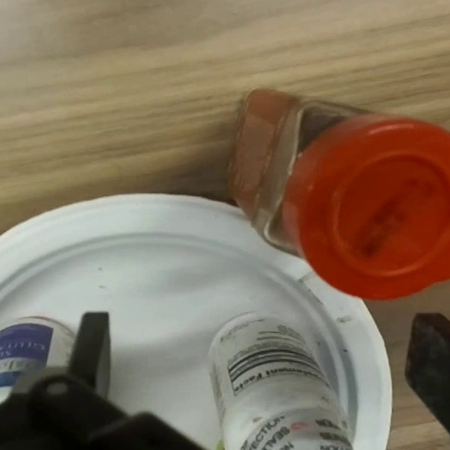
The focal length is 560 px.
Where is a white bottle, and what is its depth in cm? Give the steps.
Pixel: (276, 374)
Edges: (215, 396), (328, 380)
Size in pixels = √((328 - 215)² + (396 - 380)²) = 114 px
True size ≈ 4.5 cm
Distance = focal length × true size / size in pixels = 560 × 4.5 / 114 = 22.1 cm
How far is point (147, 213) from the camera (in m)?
0.219
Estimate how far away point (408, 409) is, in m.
0.277
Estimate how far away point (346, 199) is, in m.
0.129
